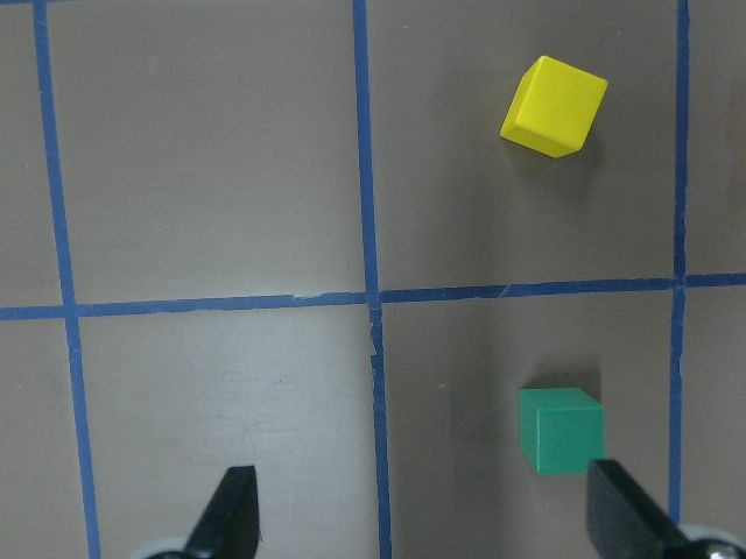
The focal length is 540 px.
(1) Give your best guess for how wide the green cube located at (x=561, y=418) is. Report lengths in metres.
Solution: 0.062
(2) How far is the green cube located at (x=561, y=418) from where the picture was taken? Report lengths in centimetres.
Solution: 38.7
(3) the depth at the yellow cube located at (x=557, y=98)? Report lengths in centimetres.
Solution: 36.1
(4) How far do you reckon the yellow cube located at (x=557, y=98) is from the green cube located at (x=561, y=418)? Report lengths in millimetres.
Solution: 223
